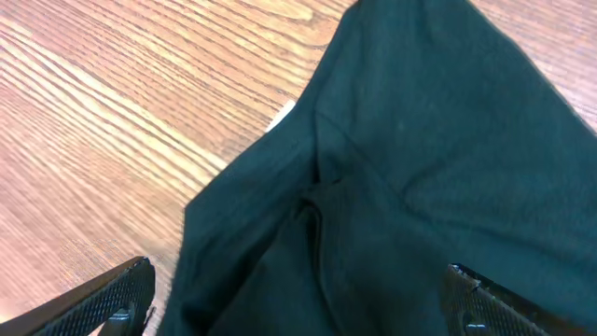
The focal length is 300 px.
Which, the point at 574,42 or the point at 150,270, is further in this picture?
the point at 574,42

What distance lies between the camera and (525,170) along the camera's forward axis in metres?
0.174

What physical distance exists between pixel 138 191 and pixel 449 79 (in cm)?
21.7

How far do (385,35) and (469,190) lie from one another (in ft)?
0.361

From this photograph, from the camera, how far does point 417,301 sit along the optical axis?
0.558 feet

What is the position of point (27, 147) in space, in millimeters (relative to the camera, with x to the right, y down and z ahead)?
(-205, -16, 226)

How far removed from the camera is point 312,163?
0.641ft

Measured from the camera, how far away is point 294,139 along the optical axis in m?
0.194

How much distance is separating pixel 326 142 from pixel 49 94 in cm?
21.7

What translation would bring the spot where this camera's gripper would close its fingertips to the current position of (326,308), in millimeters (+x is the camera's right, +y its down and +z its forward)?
(16, 48, 81)

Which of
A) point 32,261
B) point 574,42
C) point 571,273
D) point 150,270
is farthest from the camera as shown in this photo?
point 32,261

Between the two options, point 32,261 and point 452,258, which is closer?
point 452,258

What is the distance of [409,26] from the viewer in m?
0.194

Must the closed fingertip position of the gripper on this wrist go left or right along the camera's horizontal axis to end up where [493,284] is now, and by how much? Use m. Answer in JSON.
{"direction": "right", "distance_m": 0.051}

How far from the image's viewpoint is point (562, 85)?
18.2 cm

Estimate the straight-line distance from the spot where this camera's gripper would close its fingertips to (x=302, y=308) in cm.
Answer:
9.6

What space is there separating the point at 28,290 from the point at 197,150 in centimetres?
15.0

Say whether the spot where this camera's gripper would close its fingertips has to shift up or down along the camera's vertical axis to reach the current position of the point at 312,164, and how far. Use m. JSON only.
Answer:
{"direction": "up", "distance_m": 0.036}

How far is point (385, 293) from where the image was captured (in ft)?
0.569

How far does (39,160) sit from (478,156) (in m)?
0.303

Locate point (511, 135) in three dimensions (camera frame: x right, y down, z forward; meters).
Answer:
(0.126, -0.020, 0.178)

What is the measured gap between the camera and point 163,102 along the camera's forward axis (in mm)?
216

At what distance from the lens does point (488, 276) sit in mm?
170

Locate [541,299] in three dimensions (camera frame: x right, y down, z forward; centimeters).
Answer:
(13.2, 7.1, 16.3)

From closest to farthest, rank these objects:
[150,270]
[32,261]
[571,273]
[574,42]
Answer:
[150,270] < [571,273] < [574,42] < [32,261]

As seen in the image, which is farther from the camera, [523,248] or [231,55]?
[231,55]

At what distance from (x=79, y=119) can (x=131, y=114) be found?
4.2cm
